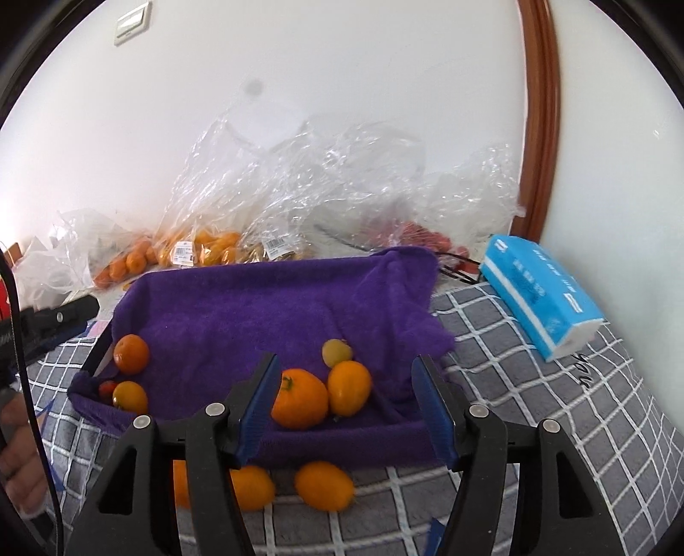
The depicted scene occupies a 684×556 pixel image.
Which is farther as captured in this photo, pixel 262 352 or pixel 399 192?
pixel 399 192

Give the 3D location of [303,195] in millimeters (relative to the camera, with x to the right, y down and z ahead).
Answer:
(-54, -118, 307)

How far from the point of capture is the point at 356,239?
1.105ft

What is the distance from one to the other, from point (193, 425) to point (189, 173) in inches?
14.79

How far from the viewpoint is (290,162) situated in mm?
334

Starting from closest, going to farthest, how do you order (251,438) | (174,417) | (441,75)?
1. (251,438)
2. (174,417)
3. (441,75)

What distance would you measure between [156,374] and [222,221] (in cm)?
24.2

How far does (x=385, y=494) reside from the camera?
0.130m

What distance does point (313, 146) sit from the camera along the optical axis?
35.2 cm

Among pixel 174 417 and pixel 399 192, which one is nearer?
pixel 174 417

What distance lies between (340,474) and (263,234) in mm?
291

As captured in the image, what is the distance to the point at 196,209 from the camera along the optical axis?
33.8 cm

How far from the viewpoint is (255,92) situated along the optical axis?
311mm

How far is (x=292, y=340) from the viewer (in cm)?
23.9

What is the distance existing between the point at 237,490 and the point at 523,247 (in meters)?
0.346

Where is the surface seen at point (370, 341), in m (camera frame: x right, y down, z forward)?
(0.021, 0.046, 0.236)

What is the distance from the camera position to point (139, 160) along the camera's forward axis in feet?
1.074
